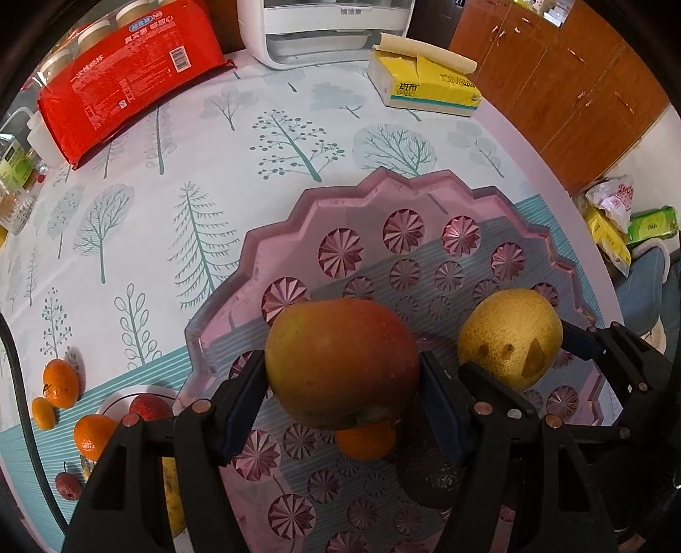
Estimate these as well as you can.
Operator: The dark fruit located at <429, 480> is how far from the camera? (Unit: cm) Leave out the unit.
Robot: 10.7
Operator: Now determine: point <286, 404> or the pink scalloped tray located at <298, 221>, which is farther from the camera?
Robot: pink scalloped tray located at <298, 221>
Operator: Say the depth of the red fruit located at <146, 406>. (Unit: cm) Leave out the unit.
Robot: 12.6
Operator: Not the pixel distance, the real one: how far is the pear located at <510, 336> from the pink scalloped tray located at <298, 221>? (Unit: cm) Leave out the unit.
Robot: 13.0
Operator: Give me the range from the camera to the yellow tissue box located at <425, 85>. (Unit: cm) Leave out the unit.
Robot: 23.3
Operator: Can you tell how far point <456, 138> is from the camera? (Unit: cm) Leave out the unit.
Robot: 26.2
